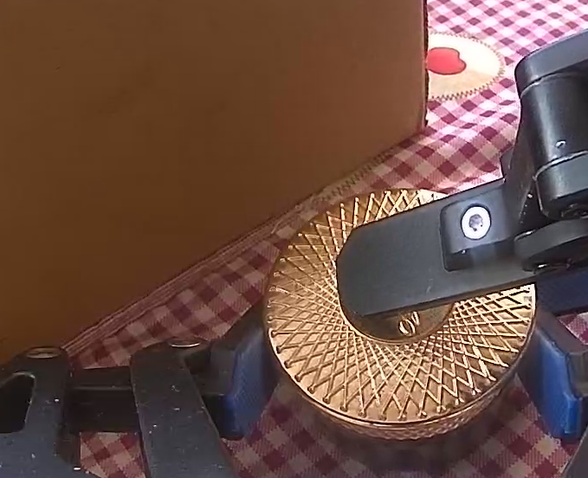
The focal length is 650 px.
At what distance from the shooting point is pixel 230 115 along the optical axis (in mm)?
153

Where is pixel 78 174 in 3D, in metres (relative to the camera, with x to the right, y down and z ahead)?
(-0.049, -0.013, 0.140)

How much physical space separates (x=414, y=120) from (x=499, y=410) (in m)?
0.091

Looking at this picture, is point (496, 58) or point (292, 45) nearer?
point (292, 45)

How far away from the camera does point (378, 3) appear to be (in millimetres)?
152

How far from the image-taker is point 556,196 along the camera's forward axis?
6.2cm

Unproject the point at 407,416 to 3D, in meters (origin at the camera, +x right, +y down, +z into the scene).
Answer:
(0.019, 0.031, 0.109)

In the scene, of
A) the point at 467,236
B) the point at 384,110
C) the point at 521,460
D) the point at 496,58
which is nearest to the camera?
the point at 467,236

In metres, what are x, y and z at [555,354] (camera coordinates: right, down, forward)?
(0.042, 0.020, 0.100)

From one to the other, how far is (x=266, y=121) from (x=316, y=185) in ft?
0.113

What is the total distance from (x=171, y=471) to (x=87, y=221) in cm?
9.0

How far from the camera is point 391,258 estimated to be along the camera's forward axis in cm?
10.9

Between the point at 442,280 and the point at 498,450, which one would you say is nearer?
the point at 442,280

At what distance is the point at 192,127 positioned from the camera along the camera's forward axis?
0.149 meters

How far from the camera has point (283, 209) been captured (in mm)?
187

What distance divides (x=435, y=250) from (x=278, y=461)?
0.248 feet

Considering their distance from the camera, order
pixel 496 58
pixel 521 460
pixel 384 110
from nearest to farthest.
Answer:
pixel 521 460 → pixel 384 110 → pixel 496 58

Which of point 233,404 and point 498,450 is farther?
point 498,450

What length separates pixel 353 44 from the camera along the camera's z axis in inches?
6.19

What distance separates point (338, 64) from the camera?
15.9 centimetres

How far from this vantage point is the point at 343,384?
0.114m
